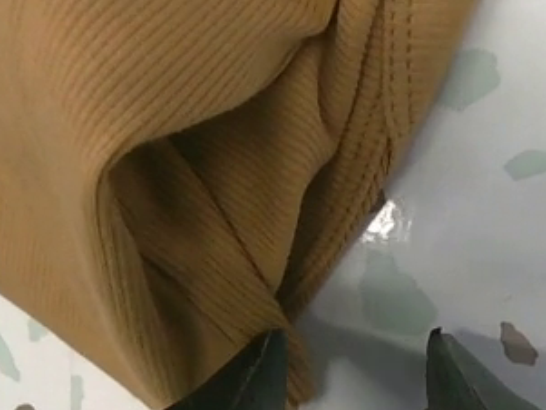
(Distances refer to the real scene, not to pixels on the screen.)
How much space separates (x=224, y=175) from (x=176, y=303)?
0.094ft

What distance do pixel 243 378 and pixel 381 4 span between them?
2.90 inches

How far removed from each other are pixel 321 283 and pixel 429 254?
0.025 m

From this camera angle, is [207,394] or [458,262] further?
[458,262]

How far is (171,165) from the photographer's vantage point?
0.147 m

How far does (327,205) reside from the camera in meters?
0.151

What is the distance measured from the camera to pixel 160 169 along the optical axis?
0.481 ft

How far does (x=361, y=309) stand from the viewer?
154 mm

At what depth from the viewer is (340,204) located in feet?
0.491

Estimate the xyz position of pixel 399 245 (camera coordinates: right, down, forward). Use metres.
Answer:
(0.027, 0.009, 0.148)

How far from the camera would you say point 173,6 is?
4.72 inches

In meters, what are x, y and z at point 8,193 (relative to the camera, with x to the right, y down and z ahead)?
(-0.063, -0.002, 0.180)

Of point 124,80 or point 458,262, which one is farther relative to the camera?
point 458,262

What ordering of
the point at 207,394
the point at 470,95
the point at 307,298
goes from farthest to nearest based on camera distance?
the point at 307,298 > the point at 470,95 > the point at 207,394

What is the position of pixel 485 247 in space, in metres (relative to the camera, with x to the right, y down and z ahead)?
(0.043, 0.009, 0.140)

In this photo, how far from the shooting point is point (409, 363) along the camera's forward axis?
5.95 inches

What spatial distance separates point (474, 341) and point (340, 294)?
3.1 cm

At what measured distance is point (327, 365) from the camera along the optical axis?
0.526 ft

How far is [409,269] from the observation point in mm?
148

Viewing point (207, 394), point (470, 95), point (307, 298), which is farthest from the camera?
point (307, 298)

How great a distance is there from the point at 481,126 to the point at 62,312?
0.113 m

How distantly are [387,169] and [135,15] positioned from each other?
0.056m
